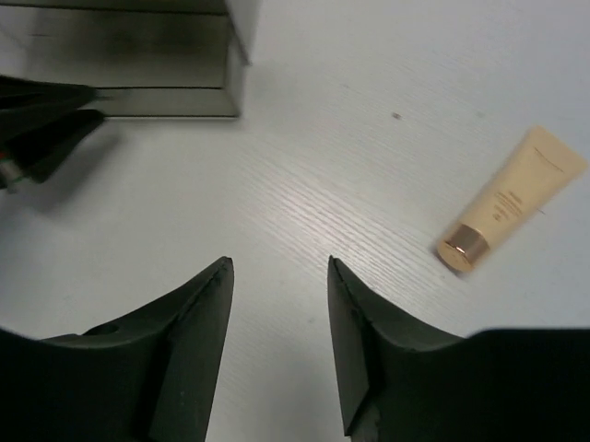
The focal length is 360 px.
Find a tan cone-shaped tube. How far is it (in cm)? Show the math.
Position in the image: (511, 203)
Opposite edges: (486, 183), (525, 222)
Apparent size = √((525 - 486)² + (222 - 183)²) = 55 px
Actual size ≈ 4.2 cm
Distance from the camera = focal length · actual size / apparent size = 360 · 4.2 / 55 = 27.5 cm
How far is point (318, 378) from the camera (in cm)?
28.8
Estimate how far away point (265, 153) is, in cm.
33.4
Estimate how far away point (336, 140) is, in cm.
32.9
